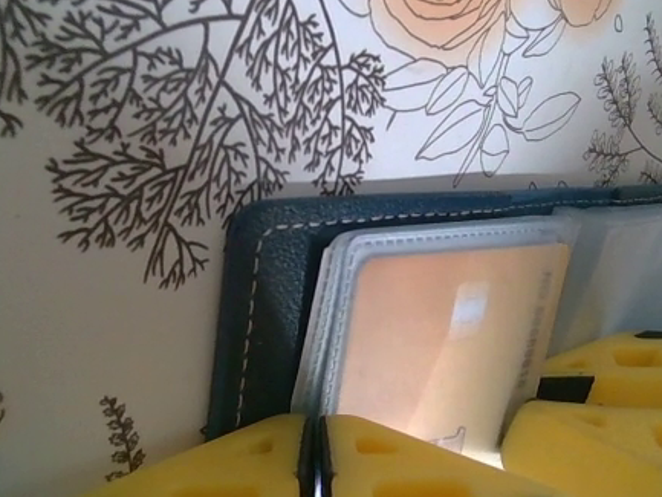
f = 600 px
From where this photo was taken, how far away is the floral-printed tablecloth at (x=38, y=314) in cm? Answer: It's about 6.4 cm away.
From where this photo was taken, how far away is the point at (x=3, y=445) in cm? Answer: It's about 6.7 cm away.
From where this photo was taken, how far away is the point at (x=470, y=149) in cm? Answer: It's about 10.6 cm away.
